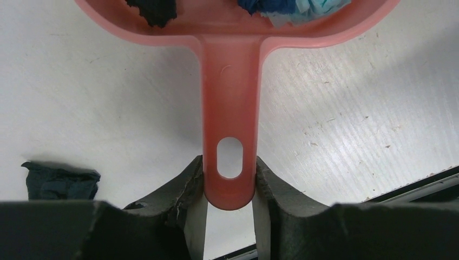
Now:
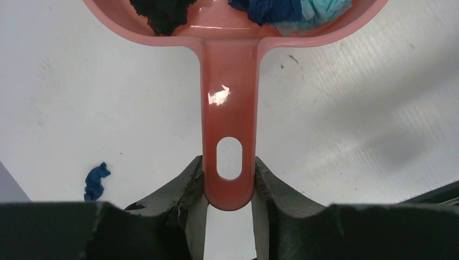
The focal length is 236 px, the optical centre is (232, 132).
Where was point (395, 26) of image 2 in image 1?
out of view
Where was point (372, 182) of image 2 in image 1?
[419, 131]
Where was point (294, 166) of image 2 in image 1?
[264, 108]
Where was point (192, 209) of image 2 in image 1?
on the gripper
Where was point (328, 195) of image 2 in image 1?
[329, 161]
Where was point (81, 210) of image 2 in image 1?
on the gripper
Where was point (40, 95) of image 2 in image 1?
out of view
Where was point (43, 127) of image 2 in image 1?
out of view
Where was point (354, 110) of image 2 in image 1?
out of view
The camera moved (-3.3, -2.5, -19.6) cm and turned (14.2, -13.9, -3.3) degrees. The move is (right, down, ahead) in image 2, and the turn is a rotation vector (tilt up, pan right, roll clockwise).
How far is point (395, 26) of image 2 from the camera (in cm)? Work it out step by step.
Same point in image 1: out of view, so can't triangulate
Depth by eye ≈ 25.9 cm
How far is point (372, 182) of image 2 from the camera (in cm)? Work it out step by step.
Same point in image 1: (419, 131)
Lens distortion: small
With the camera's turn undone = (419, 131) rotated by (-14.2, 13.9, 3.3) degrees = (547, 216)
Disparity in x = 547 - 372 = 175 px
Pixels from centre = 547 - 232 = 315 px
Depth = (focal length · move right - pixels from centre · move ahead) / disparity = (236 · (-3.3) - 315 · (-19.6)) / 175 = (-778.8 - (-6174)) / 175 = 5395.2 / 175 = 30.8 cm
